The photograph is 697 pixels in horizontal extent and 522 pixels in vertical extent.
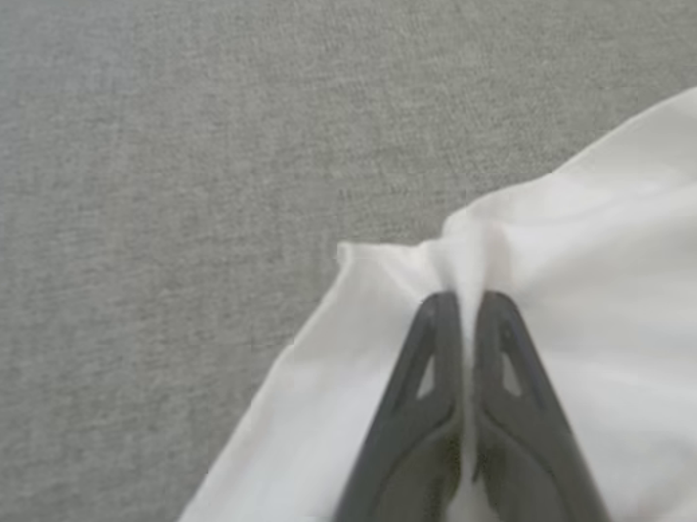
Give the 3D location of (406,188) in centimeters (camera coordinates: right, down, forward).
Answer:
(1.2, -1.5, 13.1)

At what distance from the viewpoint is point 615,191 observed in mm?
121

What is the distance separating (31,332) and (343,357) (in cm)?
5.5

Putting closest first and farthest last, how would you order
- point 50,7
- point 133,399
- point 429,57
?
point 133,399, point 429,57, point 50,7

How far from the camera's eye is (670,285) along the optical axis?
4.26 inches

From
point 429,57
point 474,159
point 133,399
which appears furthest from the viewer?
point 429,57

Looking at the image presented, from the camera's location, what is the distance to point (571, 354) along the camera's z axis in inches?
4.16

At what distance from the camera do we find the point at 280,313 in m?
0.12

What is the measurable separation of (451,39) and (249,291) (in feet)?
0.27

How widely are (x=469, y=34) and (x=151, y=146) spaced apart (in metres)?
0.08

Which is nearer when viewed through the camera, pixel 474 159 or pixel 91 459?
pixel 91 459

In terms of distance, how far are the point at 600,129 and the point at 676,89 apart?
24 millimetres

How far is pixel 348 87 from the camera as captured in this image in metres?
0.15

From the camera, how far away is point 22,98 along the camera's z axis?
0.16m

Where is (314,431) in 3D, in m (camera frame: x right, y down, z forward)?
(-0.005, 0.026, 0.103)

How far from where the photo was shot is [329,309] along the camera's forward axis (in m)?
0.11

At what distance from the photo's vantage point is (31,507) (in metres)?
0.10

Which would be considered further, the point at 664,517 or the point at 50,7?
the point at 50,7

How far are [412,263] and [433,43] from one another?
68 millimetres

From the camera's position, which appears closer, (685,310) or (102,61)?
(685,310)

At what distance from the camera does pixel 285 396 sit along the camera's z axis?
10.8cm

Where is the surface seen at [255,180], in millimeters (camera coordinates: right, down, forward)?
(-18, -16, 137)

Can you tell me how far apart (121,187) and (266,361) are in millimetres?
51
